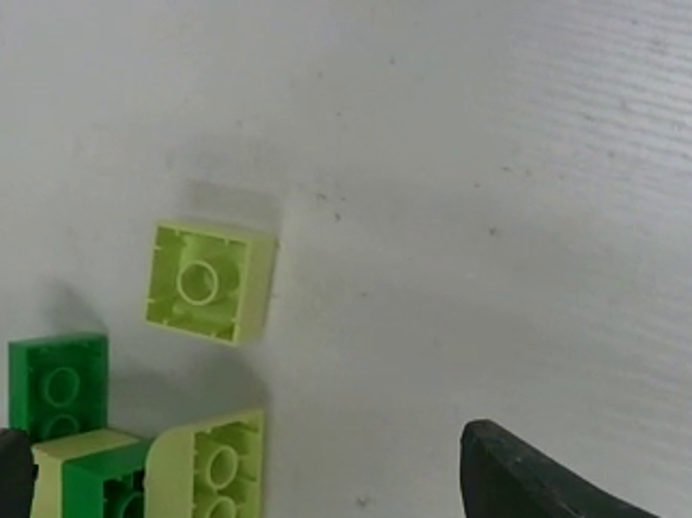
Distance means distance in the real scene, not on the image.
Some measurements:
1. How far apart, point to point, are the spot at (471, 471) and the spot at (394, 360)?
4.3 inches
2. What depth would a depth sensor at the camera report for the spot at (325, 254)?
10.0 inches
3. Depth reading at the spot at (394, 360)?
9.9 inches
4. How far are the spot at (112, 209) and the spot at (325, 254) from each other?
2.9 inches
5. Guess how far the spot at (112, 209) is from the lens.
10.8 inches
